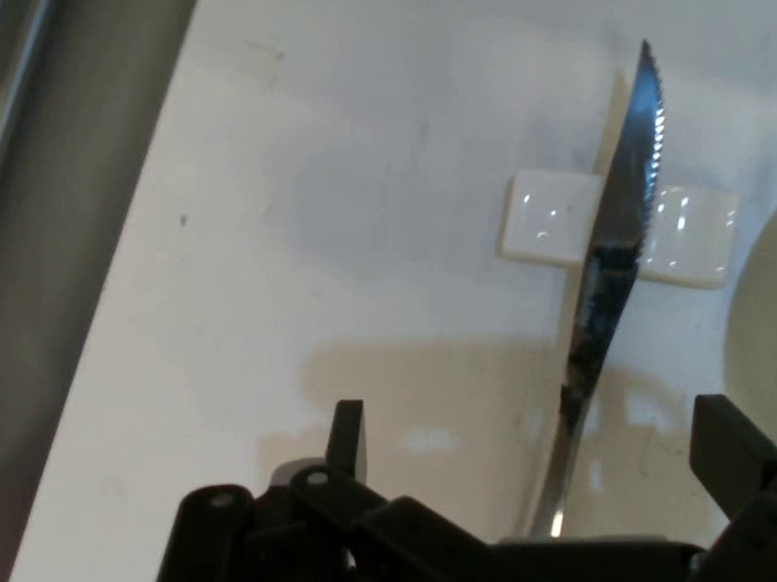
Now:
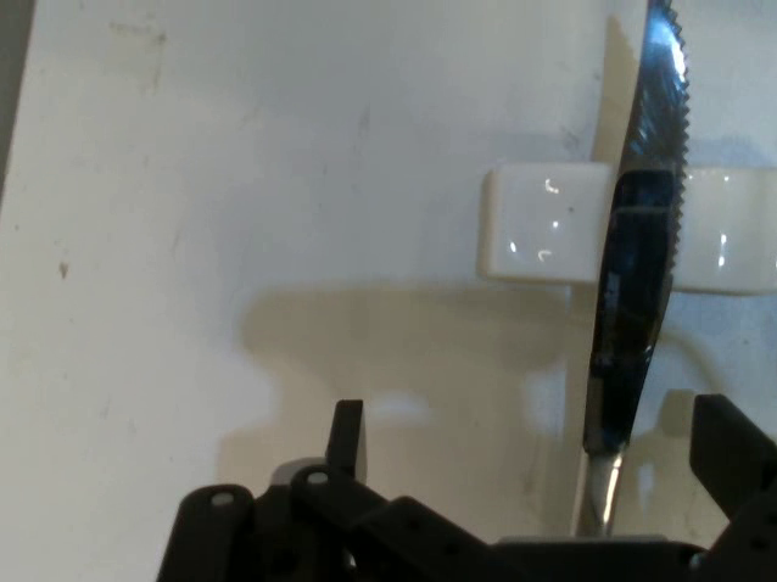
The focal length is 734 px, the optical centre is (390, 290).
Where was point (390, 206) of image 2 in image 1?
[435, 196]
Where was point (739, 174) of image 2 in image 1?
[699, 195]
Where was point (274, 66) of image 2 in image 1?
[361, 83]
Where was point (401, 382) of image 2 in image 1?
[427, 331]
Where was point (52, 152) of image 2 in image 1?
[187, 132]
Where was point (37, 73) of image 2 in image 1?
[183, 72]
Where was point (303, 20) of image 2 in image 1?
[387, 51]
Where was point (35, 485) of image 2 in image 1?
[139, 382]
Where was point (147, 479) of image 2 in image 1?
[225, 385]
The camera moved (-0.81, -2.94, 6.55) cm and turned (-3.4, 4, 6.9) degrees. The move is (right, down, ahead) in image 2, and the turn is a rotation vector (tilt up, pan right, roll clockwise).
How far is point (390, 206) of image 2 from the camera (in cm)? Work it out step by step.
Match in image 1: (435, 196)
Lens distortion: small
Corrected for the turn = (435, 196) rotated by (3.4, -4, -6.9) degrees = (370, 150)
Parallax in y = 150 - 206 = -56 px
Pixels from centre = 150 - 290 = -140 px
Depth = (focal length * move down - pixels from centre * move ahead) / parallax = (734 * (-2.94) - (-140) * 6.55) / (-56) = (-2157.96 - (-917)) / (-56) = -1240.96 / (-56) = 22.2 cm
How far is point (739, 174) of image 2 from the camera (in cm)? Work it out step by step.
Match in image 1: (699, 195)
Lens distortion: small
Corrected for the turn = (699, 195) rotated by (3.4, -4, -6.9) degrees = (627, 120)
Parallax in x = 627 - 739 = -112 px
Pixels from centre = 627 - 390 = 237 px
Depth = (focal length * move right - pixels from centre * move ahead) / parallax = (734 * (-0.81) - 237 * 6.55) / (-112) = (-594.54 - 1552.35) / (-112) = -2146.89 / (-112) = 19.2 cm
